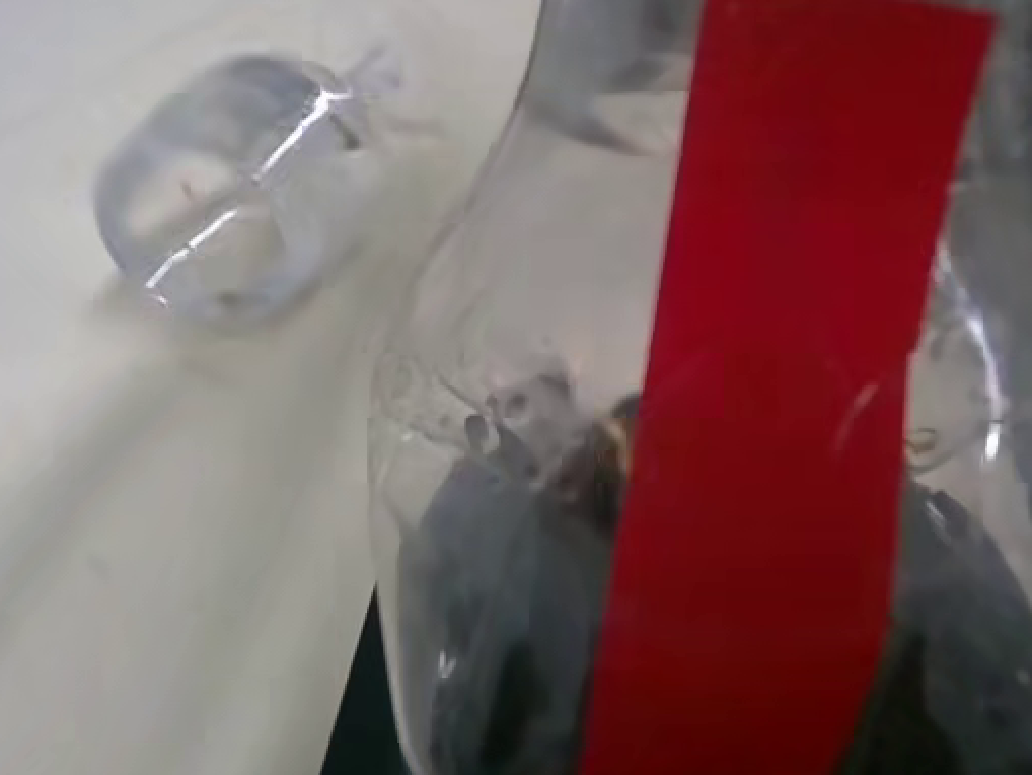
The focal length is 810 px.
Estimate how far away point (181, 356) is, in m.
0.227
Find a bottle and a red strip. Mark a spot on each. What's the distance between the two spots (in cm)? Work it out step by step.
Bottle: pixel (749, 481), depth ≈ 6.3 cm
Red strip: pixel (745, 629), depth ≈ 6.4 cm
Difference across the image ≈ 1.2 cm
Depth difference = 6.4 − 6.3 = 0.1 cm
Distance = √(difference across the image² + depth difference²) = √(1.2² + 0.1²) = 1.2 cm
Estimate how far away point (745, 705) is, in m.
0.066
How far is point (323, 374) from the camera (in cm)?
23.2
